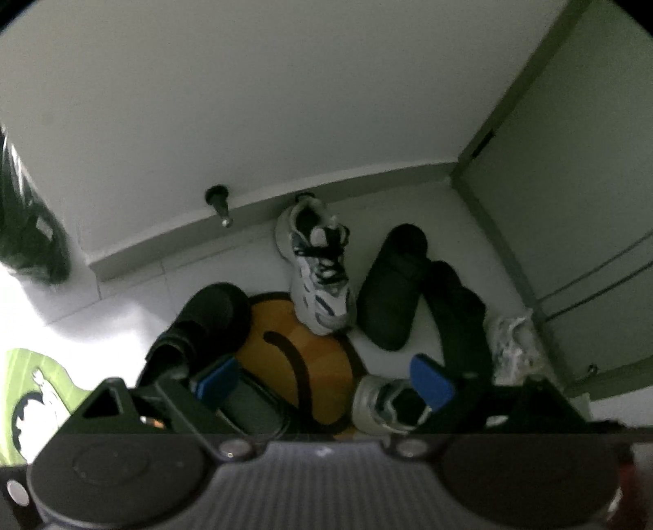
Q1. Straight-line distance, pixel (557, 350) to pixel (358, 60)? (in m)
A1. About 0.837 metres, straight-line.

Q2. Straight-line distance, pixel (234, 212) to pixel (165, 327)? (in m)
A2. About 0.244 metres, straight-line.

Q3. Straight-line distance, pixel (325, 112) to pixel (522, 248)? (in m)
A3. About 0.616 metres, straight-line.

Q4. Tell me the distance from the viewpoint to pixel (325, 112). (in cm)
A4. The depth is 41.8 centimetres.

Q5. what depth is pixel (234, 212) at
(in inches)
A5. The camera is 20.4 inches from pixel (234, 212).

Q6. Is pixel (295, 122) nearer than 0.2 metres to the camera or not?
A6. No

